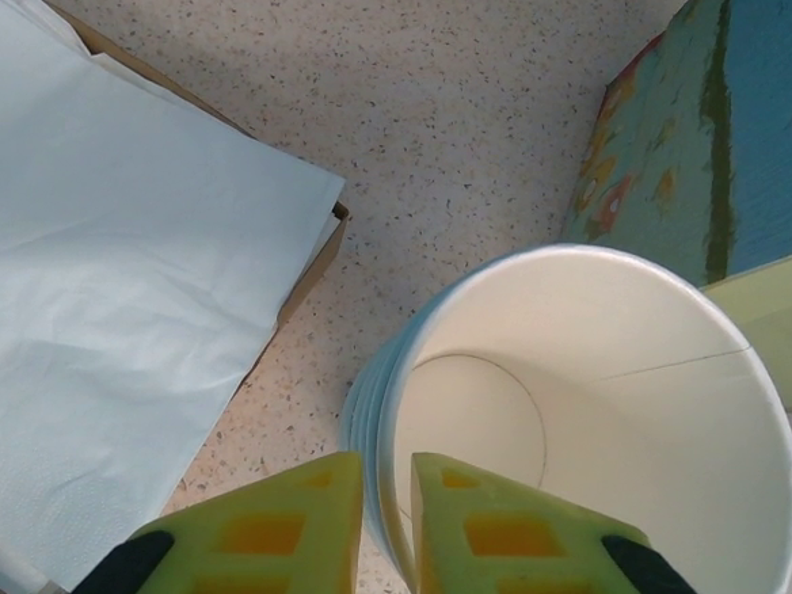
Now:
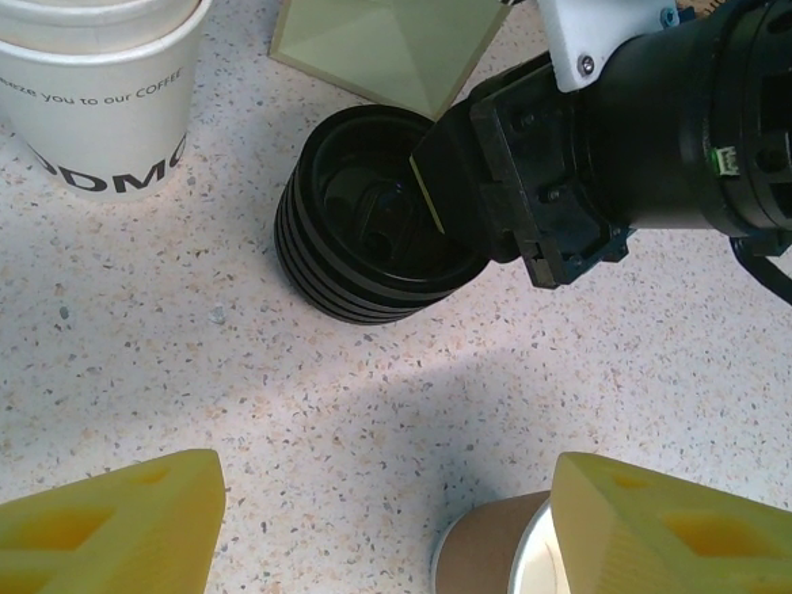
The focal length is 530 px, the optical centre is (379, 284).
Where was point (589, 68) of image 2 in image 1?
out of view
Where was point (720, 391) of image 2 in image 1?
out of view
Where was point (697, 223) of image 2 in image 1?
moved
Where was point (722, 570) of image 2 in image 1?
on the gripper
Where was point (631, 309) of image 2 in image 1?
out of view
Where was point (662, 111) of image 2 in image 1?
out of view
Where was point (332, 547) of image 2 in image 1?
out of view
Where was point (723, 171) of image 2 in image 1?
out of view
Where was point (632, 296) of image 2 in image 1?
out of view
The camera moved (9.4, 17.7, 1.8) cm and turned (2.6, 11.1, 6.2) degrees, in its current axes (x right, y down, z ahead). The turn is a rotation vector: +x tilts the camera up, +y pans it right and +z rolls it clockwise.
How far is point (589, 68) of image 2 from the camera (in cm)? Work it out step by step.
In image 1: out of view, so can't triangulate
Estimated depth ≈ 14.6 cm
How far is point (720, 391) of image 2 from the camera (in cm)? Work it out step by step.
In image 1: out of view, so can't triangulate
Estimated depth ≈ 32.6 cm
